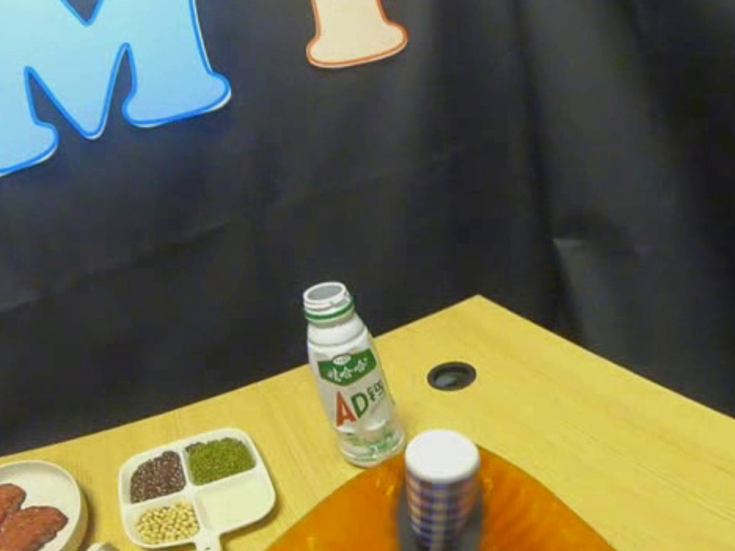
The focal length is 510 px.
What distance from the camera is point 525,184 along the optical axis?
880 mm

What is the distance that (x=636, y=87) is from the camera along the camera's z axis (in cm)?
65.1

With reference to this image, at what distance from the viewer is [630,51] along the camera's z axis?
24.83 inches

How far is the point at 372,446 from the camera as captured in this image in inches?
17.20

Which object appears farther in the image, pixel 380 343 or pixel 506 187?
pixel 506 187

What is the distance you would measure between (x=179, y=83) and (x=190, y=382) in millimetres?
481

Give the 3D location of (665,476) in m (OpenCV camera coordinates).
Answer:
(0.244, 0.203, 0.353)

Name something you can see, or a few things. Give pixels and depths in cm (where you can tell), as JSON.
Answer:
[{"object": "paper cup", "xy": [442, 482]}, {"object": "small drink bottle", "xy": [354, 380], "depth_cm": 40.4}, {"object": "orange plate", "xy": [526, 539]}, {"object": "table", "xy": [713, 482], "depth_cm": 32.5}]

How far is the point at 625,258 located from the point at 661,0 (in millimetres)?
488

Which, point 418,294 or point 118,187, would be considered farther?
point 418,294

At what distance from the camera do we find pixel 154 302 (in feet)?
2.210

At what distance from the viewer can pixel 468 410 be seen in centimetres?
51.4

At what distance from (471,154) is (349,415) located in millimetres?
611

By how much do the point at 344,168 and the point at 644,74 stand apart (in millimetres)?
491

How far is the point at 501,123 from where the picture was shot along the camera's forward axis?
2.766 feet

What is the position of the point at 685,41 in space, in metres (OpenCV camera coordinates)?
(0.436, -0.380, 0.550)

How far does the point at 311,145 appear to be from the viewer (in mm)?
739

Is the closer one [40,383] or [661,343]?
[40,383]
